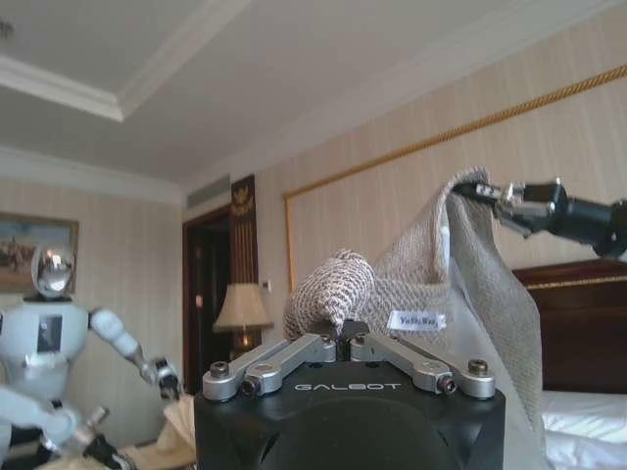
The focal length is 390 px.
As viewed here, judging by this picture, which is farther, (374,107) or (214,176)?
(214,176)

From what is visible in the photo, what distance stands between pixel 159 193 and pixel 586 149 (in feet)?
11.63

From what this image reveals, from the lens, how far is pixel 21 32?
79.73 inches

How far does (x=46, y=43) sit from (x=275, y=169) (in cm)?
160.7

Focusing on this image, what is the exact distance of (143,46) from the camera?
2.19m

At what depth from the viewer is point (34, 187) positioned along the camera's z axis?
309.5 cm

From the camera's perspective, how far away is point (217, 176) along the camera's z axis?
362.0 cm

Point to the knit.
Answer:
[338,284]

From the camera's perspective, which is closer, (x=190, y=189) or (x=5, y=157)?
(x=5, y=157)

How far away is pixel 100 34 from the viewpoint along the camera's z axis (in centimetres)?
207.4

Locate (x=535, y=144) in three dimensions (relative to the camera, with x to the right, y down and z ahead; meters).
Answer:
(1.049, -0.460, 1.837)

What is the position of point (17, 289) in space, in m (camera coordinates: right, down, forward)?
(-2.255, 0.369, 2.880)

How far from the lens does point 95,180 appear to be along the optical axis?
11.324 ft

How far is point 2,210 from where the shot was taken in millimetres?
2910

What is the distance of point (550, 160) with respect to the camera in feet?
5.87

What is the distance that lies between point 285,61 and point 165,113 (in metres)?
0.98

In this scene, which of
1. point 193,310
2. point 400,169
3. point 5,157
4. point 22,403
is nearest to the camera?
point 22,403

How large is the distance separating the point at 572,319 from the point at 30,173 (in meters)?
3.80
